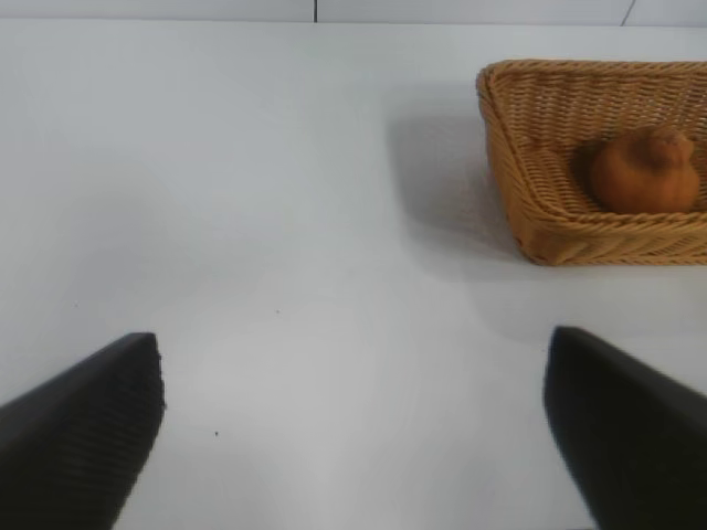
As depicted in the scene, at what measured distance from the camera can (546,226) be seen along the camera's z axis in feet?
1.32

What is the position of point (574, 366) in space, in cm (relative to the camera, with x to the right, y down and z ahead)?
(4.1, 2.2, 11.1)

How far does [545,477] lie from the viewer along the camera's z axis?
35.5 cm

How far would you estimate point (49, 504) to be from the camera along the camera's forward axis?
82 millimetres

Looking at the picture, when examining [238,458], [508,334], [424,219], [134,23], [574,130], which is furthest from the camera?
[134,23]

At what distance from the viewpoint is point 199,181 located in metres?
0.50

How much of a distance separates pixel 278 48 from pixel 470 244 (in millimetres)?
335

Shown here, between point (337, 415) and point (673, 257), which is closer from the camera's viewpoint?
point (337, 415)

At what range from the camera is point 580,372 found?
109 millimetres

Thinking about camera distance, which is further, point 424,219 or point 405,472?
point 424,219

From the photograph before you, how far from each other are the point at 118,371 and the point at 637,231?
15.16 inches

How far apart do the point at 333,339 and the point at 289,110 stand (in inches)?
10.61

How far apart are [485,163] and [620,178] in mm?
119

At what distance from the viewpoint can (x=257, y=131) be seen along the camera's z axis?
1.810ft

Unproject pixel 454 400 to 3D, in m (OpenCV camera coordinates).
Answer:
(0.063, 0.101, 0.385)

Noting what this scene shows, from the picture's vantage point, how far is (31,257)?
17.15 inches

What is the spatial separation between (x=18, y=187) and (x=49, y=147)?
5.2 cm

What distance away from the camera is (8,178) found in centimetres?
48.6

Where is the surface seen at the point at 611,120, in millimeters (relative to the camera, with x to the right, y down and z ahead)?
(242, -125, 554)

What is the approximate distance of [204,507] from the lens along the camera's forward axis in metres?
0.33

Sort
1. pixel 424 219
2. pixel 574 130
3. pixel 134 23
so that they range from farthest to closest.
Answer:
pixel 134 23 → pixel 574 130 → pixel 424 219

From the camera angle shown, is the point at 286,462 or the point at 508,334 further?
the point at 508,334

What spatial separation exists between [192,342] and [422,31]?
19.04 inches
